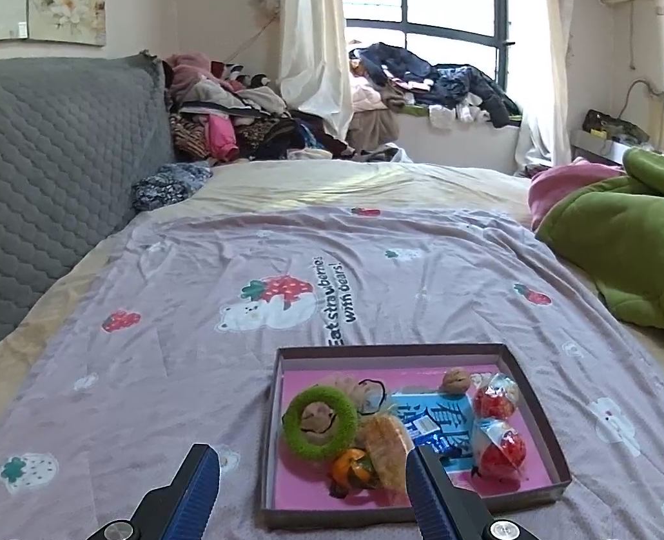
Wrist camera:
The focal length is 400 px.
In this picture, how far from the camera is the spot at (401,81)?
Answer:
Approx. 273.0cm
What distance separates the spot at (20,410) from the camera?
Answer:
Approx. 38.3cm
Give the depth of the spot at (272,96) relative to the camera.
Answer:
Approx. 204.1cm
